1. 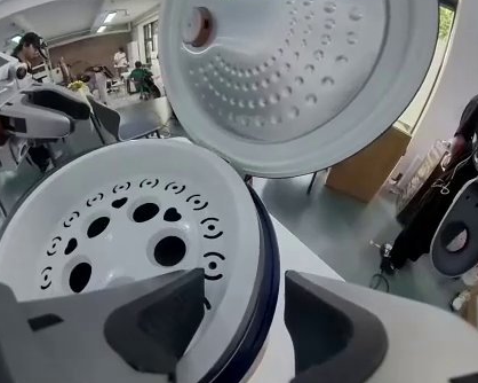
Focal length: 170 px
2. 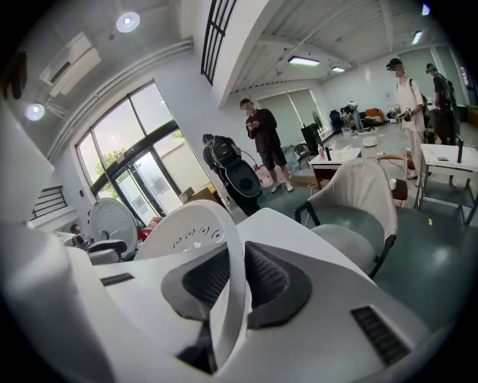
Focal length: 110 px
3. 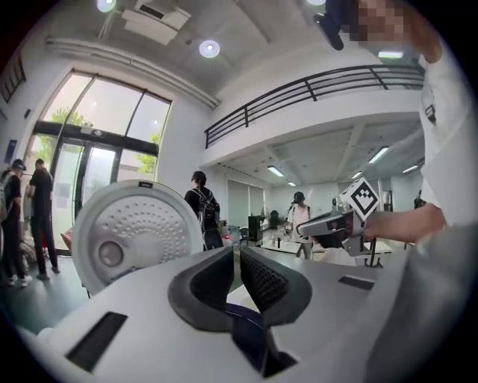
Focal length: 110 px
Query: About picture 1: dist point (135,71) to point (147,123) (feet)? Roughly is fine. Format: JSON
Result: {"answer_ft": 12}
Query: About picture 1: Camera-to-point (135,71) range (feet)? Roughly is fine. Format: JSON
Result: {"answer_ft": 11}
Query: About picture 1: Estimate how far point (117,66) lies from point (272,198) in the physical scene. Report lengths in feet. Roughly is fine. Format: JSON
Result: {"answer_ft": 22}
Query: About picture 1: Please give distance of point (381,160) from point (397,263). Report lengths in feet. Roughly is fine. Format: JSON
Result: {"answer_ft": 3}
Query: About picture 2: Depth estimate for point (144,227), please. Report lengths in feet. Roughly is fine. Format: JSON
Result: {"answer_ft": 8}
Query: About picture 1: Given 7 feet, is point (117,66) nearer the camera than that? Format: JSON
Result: {"answer": false}
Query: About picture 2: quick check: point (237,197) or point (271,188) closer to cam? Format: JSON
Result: {"answer": "point (237,197)"}
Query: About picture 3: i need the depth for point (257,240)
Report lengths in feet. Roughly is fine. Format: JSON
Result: {"answer_ft": 14}
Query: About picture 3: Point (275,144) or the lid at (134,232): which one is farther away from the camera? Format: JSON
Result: {"answer": "point (275,144)"}
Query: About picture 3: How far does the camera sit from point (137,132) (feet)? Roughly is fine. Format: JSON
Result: {"answer_ft": 7}
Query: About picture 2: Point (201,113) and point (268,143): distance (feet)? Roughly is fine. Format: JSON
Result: {"answer_ft": 7}
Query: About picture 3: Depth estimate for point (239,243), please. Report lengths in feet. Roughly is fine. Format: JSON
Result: {"answer_ft": 11}
